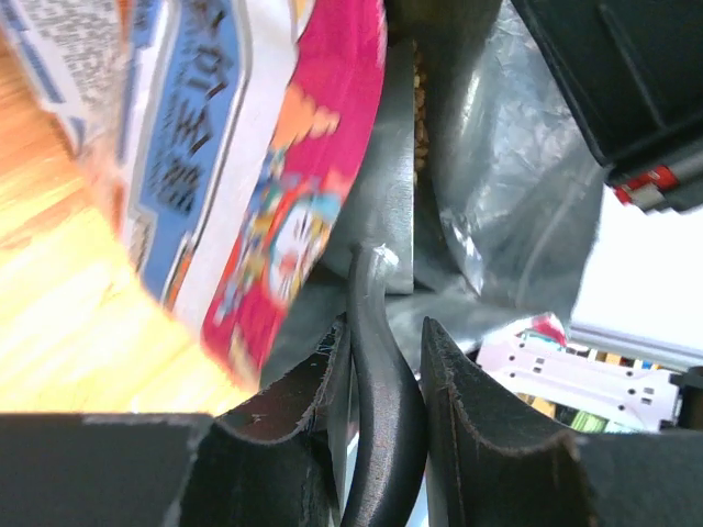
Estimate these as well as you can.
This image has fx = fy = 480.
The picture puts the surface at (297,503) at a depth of 2.3 inches.
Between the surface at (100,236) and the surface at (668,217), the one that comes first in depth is the surface at (100,236).
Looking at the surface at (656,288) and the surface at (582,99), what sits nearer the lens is the surface at (582,99).
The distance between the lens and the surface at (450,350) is 4.2 inches.
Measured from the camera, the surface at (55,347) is 12.9 inches away.
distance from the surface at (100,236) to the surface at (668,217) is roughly 27.2 inches
